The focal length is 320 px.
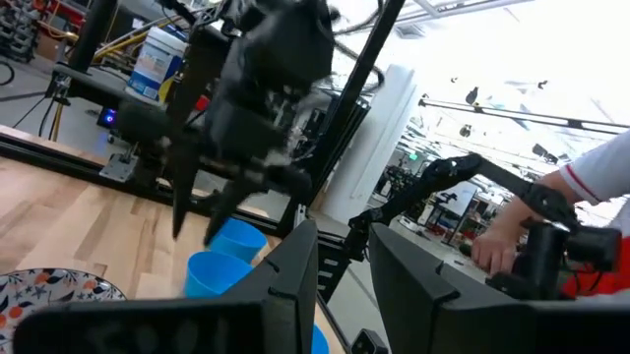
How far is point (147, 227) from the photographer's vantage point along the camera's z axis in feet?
1.71

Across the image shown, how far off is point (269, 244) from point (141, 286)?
294 millimetres

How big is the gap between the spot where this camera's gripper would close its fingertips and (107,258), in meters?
0.43

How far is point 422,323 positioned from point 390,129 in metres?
3.61

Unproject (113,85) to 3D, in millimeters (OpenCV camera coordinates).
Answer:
(-513, -236, 792)

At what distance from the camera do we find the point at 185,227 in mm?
575

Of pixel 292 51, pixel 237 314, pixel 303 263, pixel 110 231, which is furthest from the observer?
pixel 110 231

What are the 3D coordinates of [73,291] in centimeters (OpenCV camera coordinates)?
(-23.8, 11.0, 30.6)

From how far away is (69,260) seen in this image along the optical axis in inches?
15.22

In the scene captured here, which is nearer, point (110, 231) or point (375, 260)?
point (375, 260)

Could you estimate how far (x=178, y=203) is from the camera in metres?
0.29

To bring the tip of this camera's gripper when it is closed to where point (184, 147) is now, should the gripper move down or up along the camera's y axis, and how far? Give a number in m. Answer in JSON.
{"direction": "up", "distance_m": 0.047}

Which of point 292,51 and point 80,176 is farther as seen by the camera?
point 80,176

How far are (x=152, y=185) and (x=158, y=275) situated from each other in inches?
9.73

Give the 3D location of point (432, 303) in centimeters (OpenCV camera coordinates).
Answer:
(2.2, 2.4, 6.1)

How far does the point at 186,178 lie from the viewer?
28.2cm

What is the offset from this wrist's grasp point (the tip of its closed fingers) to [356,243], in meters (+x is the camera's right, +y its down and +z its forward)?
(0.088, 0.143, 0.695)

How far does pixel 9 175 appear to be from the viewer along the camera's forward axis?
0.48 meters

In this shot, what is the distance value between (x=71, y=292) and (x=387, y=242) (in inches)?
13.81

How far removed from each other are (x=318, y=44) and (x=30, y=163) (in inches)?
22.42

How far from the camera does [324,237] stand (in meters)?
0.79

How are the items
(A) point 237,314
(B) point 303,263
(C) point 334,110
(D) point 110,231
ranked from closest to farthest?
1. (A) point 237,314
2. (B) point 303,263
3. (D) point 110,231
4. (C) point 334,110

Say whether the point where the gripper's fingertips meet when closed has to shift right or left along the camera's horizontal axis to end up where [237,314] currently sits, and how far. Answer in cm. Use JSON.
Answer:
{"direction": "left", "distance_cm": 1.9}

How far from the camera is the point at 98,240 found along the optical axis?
0.44 m

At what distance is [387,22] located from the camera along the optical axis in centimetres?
64.2

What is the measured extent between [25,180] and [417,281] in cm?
63.3

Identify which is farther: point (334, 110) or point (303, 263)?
point (334, 110)
